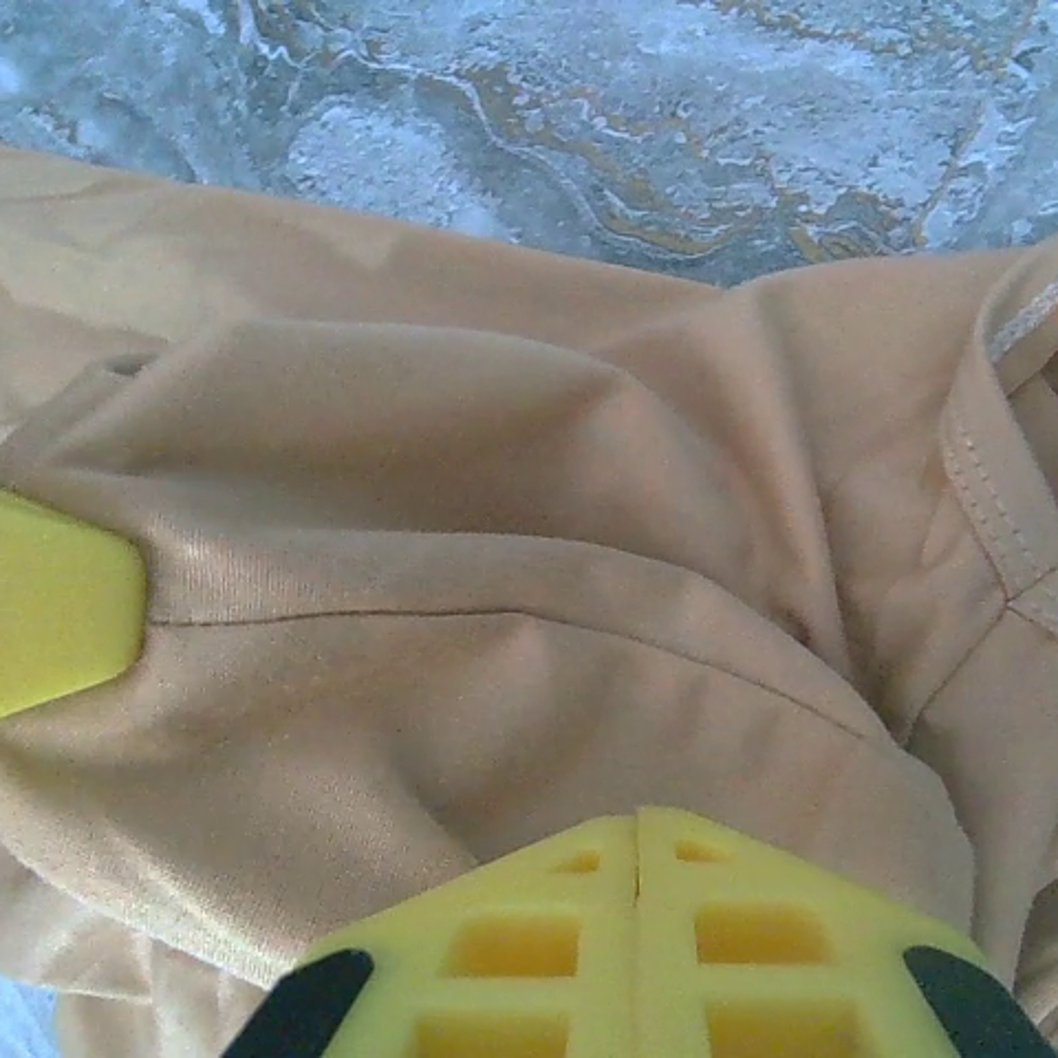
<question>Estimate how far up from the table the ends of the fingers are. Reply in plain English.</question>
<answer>The drop is 85 mm.</answer>
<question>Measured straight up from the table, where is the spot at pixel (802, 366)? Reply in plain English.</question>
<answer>It's 21 mm up.</answer>
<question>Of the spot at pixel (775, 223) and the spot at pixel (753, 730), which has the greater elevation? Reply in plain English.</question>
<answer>The spot at pixel (753, 730) is higher.</answer>
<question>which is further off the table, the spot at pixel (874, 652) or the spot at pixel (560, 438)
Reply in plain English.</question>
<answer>It's the spot at pixel (560, 438).</answer>
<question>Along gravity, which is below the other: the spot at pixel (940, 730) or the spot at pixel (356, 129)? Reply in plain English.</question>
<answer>The spot at pixel (356, 129) is lower.</answer>
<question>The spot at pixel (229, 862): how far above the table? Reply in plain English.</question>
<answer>Its height is 99 mm.</answer>
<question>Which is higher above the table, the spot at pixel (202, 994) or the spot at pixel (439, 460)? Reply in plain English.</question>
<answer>The spot at pixel (439, 460) is higher.</answer>
